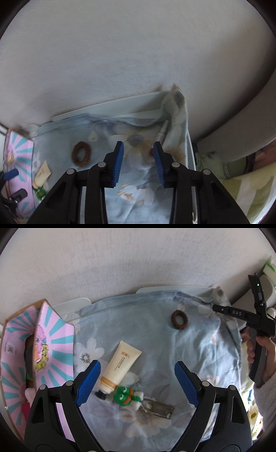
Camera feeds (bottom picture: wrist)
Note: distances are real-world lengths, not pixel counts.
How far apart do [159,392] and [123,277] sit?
22.3 cm

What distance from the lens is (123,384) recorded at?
0.629 feet

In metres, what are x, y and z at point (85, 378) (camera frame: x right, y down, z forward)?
(-0.046, 0.036, 0.079)

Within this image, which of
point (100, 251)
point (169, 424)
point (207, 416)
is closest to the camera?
point (207, 416)

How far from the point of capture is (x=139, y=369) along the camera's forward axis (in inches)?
8.15

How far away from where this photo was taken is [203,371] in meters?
0.22

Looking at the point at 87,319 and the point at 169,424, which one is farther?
the point at 87,319

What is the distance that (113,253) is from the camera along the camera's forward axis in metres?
0.11

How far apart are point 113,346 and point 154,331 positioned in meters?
0.10

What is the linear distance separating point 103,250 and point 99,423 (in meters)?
0.30

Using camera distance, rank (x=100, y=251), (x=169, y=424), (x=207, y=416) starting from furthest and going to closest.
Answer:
(x=169, y=424) > (x=100, y=251) > (x=207, y=416)

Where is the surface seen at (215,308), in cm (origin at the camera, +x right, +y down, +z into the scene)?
(18.2, -6.7, 19.8)

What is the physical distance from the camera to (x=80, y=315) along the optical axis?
210mm

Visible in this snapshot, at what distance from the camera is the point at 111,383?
0.18 metres

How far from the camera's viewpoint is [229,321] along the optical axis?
0.794 feet

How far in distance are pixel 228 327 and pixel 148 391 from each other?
30.7 cm

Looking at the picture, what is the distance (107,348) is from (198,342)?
0.22 meters

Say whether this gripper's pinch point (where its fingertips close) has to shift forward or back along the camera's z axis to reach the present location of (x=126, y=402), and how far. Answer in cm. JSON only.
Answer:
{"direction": "forward", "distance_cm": 3.1}

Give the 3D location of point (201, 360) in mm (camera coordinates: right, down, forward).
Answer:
(155, 58, 227)

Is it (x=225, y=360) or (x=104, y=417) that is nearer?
(x=104, y=417)

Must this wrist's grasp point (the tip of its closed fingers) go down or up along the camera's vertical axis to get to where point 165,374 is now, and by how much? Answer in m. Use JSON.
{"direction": "down", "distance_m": 0.042}

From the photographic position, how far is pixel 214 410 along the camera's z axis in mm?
180

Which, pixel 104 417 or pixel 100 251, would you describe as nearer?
pixel 100 251

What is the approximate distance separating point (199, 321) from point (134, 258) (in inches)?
9.17

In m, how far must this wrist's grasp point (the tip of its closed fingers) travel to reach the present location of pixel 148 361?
0.09

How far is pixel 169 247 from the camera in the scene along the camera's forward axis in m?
0.12

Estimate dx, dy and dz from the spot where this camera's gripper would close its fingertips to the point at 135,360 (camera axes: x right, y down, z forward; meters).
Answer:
(-0.005, 0.012, 0.081)
